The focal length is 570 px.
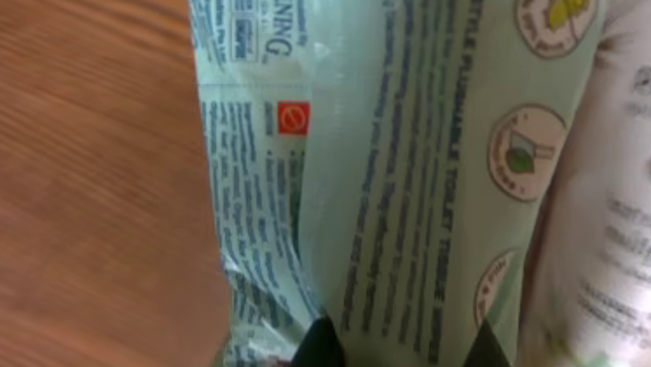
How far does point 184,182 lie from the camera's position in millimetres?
203

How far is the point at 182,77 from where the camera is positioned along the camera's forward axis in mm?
188

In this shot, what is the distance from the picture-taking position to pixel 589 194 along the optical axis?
0.475ft

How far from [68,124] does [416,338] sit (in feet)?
0.57

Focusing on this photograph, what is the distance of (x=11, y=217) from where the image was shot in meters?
0.24

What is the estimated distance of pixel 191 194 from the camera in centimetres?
20.4

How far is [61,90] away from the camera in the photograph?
207 millimetres

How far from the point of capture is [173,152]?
0.20 m

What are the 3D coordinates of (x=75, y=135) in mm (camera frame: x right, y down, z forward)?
(-89, -18, 212)

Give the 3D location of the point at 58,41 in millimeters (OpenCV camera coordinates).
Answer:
(-90, -49, 200)

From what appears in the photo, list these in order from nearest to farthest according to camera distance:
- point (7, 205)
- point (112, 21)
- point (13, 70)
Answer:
1. point (112, 21)
2. point (13, 70)
3. point (7, 205)

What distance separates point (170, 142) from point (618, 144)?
142 millimetres

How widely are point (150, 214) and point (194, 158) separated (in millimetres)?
31

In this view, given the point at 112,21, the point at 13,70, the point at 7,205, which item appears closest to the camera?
the point at 112,21

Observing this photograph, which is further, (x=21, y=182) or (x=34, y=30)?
(x=21, y=182)

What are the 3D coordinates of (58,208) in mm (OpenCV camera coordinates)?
(-101, 9, 228)

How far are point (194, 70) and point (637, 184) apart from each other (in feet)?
0.45

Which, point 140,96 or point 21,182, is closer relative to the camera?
point 140,96

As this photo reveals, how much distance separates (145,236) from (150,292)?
0.02 m

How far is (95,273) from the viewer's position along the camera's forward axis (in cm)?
23.4

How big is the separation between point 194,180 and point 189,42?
0.05 m

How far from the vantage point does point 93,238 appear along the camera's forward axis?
0.747ft

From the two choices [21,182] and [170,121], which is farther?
[21,182]
